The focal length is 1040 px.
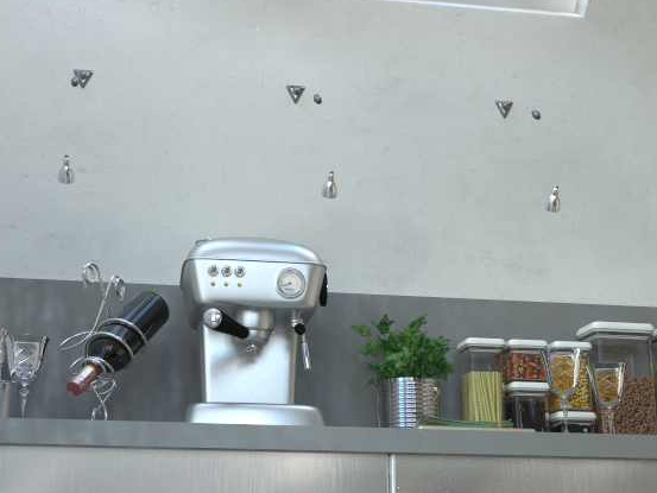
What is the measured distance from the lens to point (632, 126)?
3094 millimetres

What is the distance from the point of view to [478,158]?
298 centimetres

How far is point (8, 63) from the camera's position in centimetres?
281

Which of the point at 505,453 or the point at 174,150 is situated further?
the point at 174,150

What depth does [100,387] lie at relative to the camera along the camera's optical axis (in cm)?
243

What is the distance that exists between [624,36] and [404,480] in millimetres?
1693

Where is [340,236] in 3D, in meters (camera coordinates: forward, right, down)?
(2.84, 0.03, -0.02)

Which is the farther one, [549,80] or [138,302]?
[549,80]

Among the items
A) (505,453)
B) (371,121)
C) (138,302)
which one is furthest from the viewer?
(371,121)

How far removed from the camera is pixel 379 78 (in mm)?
2992

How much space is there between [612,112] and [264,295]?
1.33m

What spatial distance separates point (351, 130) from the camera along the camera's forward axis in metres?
2.93

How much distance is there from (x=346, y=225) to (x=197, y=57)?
620mm

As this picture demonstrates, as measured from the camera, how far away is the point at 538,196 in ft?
9.77

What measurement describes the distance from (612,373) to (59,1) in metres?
1.76

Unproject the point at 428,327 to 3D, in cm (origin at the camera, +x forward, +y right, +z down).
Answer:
(279, 27, 22)

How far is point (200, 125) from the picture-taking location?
112 inches

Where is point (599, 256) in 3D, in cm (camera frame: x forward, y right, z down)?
(296, 76, 3)

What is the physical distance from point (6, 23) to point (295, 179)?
89cm

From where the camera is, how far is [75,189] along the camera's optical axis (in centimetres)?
274

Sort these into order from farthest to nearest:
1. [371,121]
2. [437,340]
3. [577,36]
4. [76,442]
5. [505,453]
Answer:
[577,36] → [371,121] → [437,340] → [505,453] → [76,442]

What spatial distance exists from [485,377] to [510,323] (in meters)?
0.25
